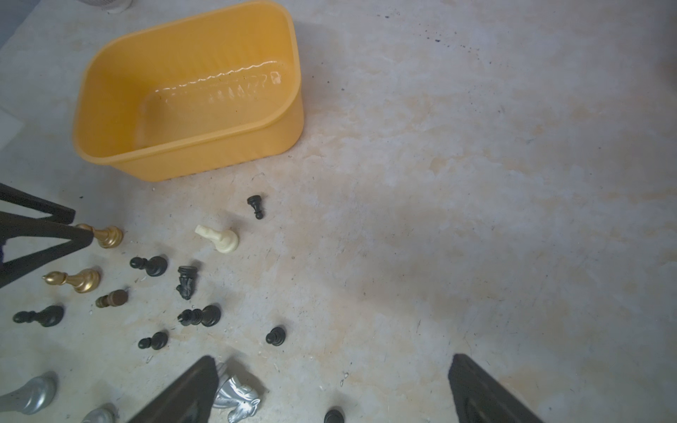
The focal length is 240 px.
What are the components, in cm, of the vector that starts at the fingertips and ends at the black pawn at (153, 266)? Use camera axes x right, y down, z forward. -> (-19.2, -0.5, 15.5)
